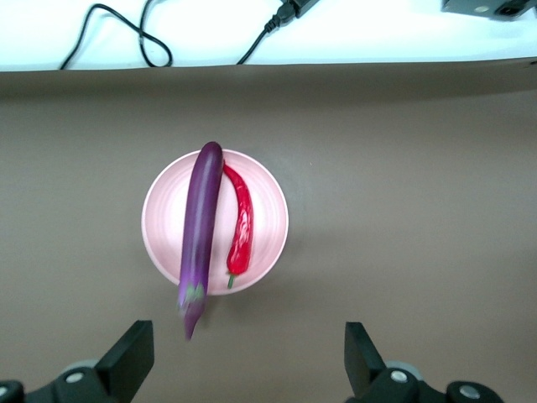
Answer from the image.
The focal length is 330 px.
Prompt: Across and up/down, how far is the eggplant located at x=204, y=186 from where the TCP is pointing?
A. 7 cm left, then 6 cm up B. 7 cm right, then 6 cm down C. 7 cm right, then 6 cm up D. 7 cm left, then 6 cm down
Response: A.

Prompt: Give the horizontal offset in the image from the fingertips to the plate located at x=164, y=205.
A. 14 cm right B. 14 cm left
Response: B.

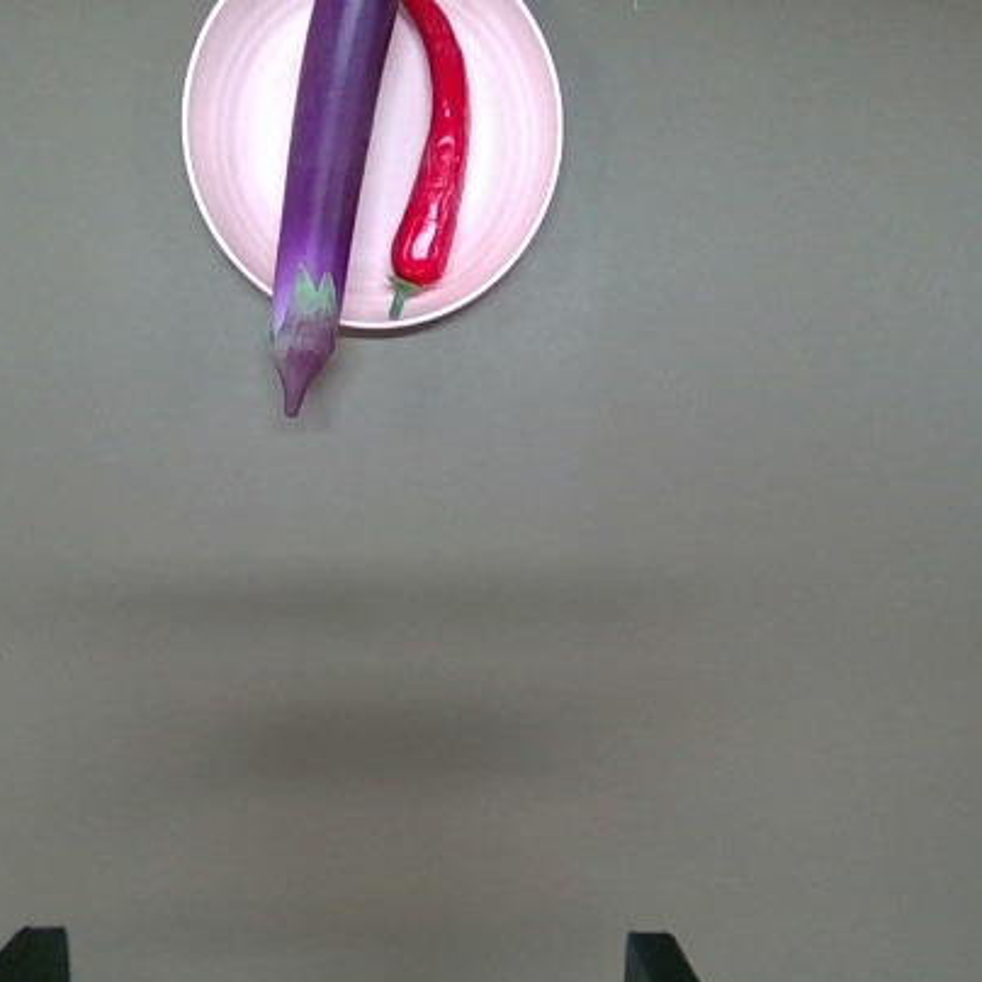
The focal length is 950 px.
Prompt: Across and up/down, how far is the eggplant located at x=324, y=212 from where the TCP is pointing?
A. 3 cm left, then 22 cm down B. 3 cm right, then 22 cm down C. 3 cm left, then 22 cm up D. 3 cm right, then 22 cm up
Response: C.

